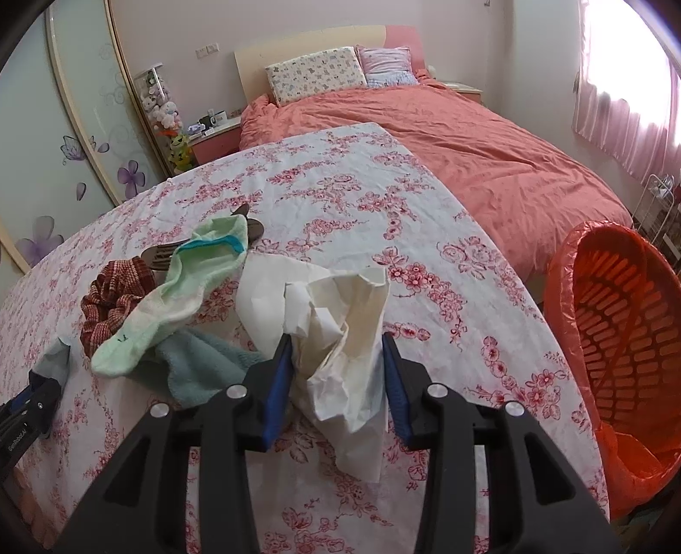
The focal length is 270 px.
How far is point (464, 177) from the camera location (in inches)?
26.61

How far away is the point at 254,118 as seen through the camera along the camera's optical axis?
4.428ft

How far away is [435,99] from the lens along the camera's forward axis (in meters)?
1.29

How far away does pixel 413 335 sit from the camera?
13.1 centimetres

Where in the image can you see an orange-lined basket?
[620,334]

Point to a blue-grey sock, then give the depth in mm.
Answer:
(202,368), 112 mm

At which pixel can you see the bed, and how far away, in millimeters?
(491, 140), 863 millimeters

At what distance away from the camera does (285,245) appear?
188mm

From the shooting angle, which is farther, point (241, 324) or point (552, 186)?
point (552, 186)

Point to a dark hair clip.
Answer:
(249, 226)

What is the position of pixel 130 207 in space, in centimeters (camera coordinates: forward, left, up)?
(30.4, 32.3, 10.8)

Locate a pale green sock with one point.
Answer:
[176,291]

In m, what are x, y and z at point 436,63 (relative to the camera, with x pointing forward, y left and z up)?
(1.748, -0.900, 1.983)

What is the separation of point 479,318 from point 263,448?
0.404ft

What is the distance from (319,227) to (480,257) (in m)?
0.12

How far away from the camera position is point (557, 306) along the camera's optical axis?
13.5cm

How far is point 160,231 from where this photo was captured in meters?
0.23

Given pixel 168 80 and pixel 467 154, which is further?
pixel 168 80

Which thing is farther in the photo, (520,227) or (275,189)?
(520,227)

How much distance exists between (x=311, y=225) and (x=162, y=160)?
239.4cm

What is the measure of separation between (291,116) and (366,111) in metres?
0.42

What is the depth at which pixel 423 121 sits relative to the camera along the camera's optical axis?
1044mm
